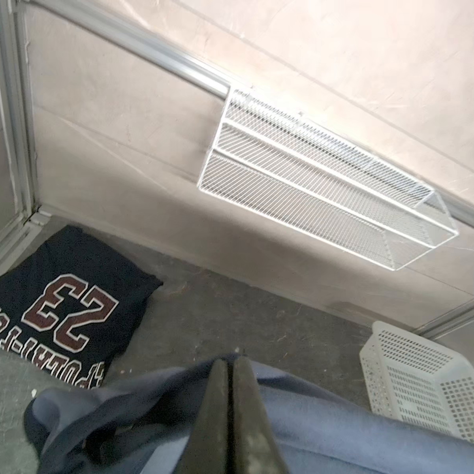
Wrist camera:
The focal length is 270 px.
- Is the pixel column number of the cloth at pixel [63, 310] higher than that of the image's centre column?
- No
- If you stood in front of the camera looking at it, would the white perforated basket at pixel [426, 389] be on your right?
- No
